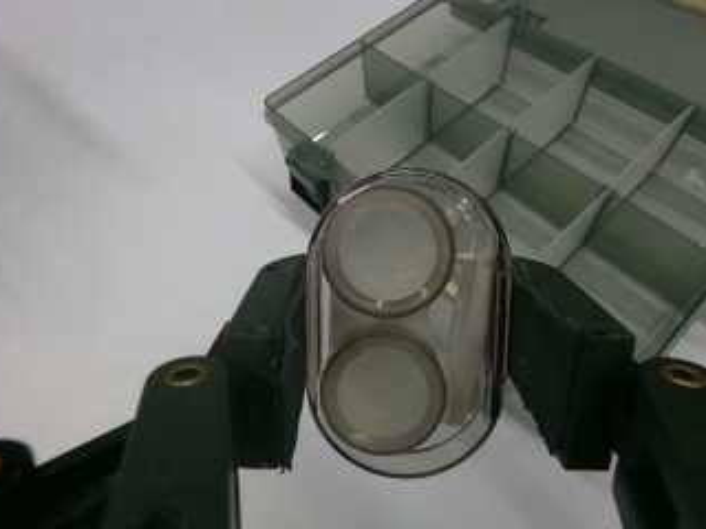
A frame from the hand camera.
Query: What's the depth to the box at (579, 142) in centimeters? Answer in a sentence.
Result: The depth of the box at (579, 142) is 24.7 cm.
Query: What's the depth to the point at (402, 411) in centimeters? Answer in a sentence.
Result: The depth of the point at (402, 411) is 8.0 cm.
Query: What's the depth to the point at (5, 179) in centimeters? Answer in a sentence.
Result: The depth of the point at (5, 179) is 27.9 cm.
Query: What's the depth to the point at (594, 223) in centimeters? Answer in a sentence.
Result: The depth of the point at (594, 223) is 19.8 cm.
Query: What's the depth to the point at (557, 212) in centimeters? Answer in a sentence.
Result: The depth of the point at (557, 212) is 21.8 cm.
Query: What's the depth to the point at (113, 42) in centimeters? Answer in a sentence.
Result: The depth of the point at (113, 42) is 33.9 cm.
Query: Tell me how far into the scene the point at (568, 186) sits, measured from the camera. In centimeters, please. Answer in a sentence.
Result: The distance from the camera to the point at (568, 186) is 20.2 cm.
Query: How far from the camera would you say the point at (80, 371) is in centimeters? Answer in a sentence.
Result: Relative to the camera, the point at (80, 371) sits at a depth of 21.3 cm.
